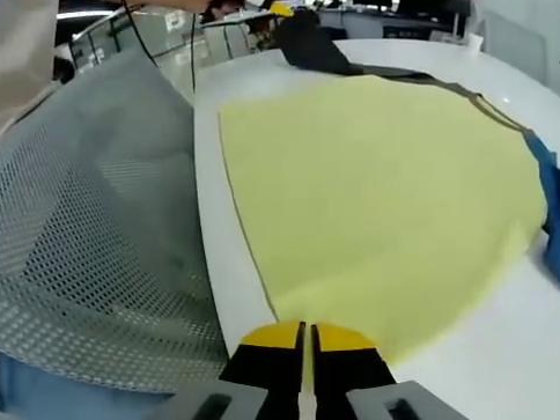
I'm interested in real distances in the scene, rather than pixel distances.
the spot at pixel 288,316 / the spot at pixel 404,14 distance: 279.7 centimeters
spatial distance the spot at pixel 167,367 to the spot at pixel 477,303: 18.6 centimeters
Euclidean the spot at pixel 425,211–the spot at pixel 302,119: 18.2 centimeters
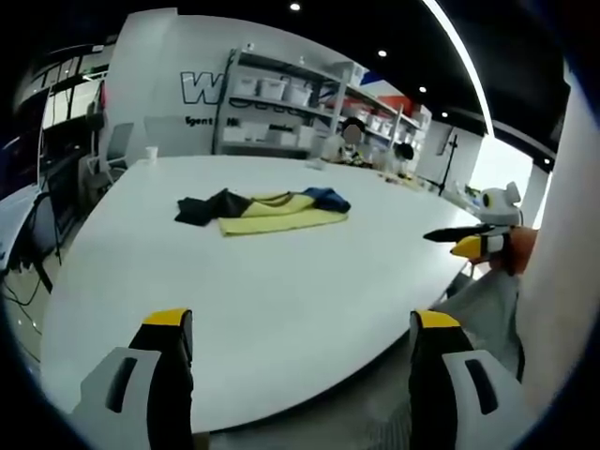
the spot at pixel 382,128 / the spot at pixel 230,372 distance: 385.9 centimeters
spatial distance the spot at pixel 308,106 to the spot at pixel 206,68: 171.0 centimeters
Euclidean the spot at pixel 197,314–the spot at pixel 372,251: 39.4 centimeters
